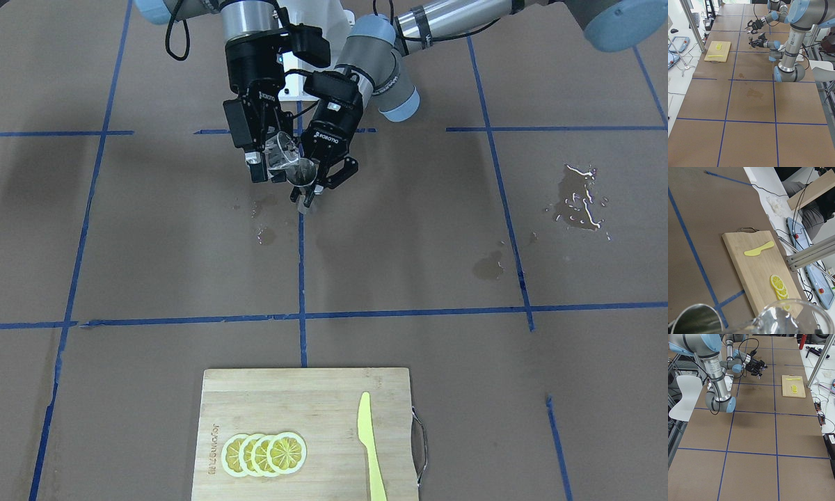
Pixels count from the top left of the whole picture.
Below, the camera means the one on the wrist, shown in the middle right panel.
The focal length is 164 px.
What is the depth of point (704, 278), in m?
0.378
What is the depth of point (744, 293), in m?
0.449
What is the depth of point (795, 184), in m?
1.516
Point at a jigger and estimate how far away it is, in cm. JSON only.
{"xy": [695, 320], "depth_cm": 15.8}
